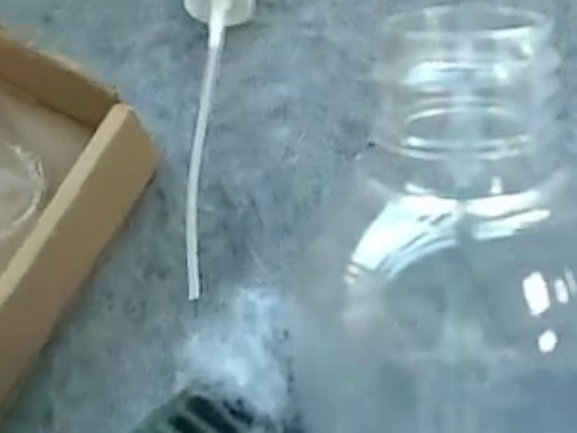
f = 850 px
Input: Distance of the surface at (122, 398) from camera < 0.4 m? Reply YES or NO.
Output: YES
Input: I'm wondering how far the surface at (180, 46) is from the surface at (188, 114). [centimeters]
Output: 2.8
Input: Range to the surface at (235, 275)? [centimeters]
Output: 28.0
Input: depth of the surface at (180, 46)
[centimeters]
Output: 31.4
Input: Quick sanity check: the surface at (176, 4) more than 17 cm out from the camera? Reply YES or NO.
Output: YES
